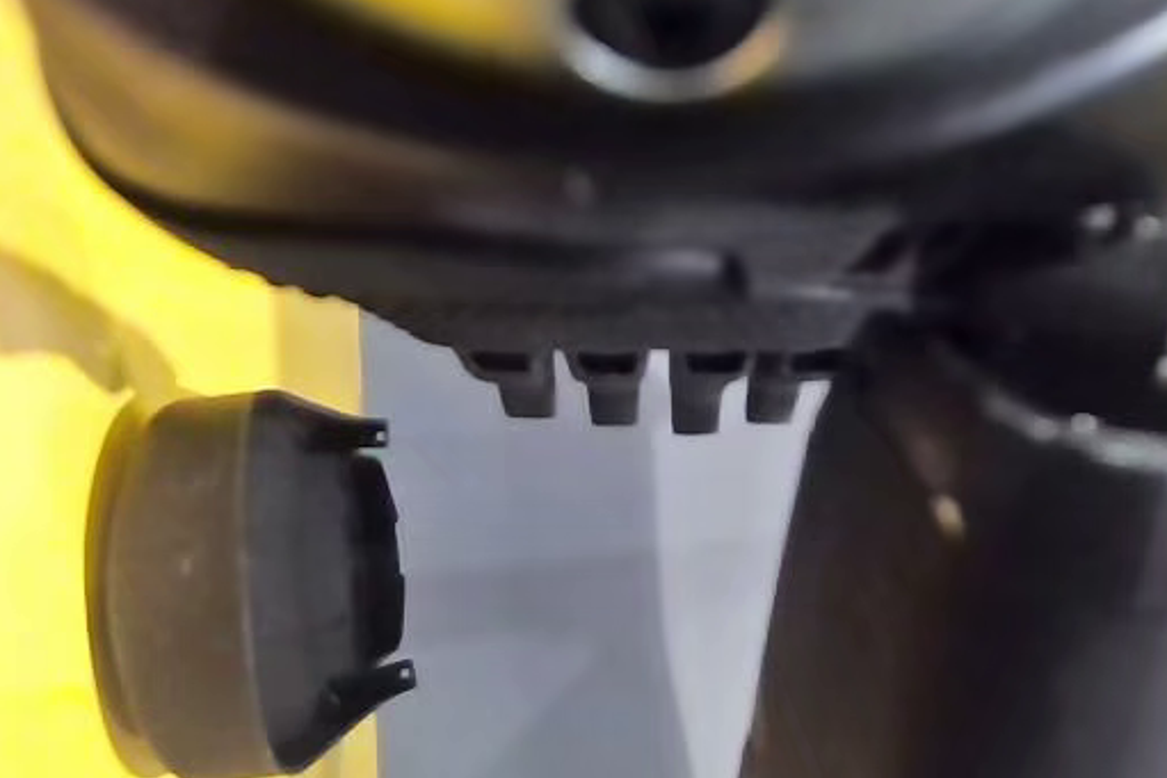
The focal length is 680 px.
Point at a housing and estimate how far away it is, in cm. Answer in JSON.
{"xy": [247, 585], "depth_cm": 22.3}
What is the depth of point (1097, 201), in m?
0.05
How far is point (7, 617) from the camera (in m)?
0.17
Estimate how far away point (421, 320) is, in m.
0.07
